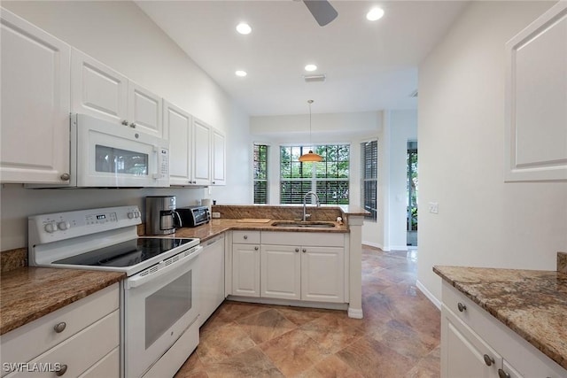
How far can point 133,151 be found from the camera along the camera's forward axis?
1620 mm

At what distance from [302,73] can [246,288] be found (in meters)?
2.92

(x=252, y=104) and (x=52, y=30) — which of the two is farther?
(x=252, y=104)

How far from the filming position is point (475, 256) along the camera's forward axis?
2.09 metres

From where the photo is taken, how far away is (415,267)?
4.02 meters

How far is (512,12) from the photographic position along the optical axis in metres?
1.69

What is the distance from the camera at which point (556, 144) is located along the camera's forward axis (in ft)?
2.91

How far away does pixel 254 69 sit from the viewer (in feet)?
10.9

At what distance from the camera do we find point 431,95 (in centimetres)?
284

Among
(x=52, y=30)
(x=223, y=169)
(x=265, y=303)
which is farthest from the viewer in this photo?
(x=223, y=169)

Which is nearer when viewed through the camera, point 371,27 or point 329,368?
point 329,368

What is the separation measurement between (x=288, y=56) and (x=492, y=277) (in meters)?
2.89

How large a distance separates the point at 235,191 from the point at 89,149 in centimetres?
349

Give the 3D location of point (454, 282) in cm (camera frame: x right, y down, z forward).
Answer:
(79, 44, 112)

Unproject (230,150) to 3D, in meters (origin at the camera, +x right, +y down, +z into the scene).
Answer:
(-0.98, -0.72, 4.50)

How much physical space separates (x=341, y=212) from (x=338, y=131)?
2945 millimetres

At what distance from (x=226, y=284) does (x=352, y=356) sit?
1438 millimetres

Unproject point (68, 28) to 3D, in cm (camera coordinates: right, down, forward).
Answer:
(-140, -105, 158)

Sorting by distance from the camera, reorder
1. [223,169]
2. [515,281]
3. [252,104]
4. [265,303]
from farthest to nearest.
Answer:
[252,104] → [223,169] → [265,303] → [515,281]

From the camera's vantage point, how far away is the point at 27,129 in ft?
3.53

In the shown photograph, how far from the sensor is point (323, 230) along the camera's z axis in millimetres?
2512

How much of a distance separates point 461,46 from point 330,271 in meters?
2.51

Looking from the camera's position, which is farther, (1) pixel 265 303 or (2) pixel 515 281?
(1) pixel 265 303
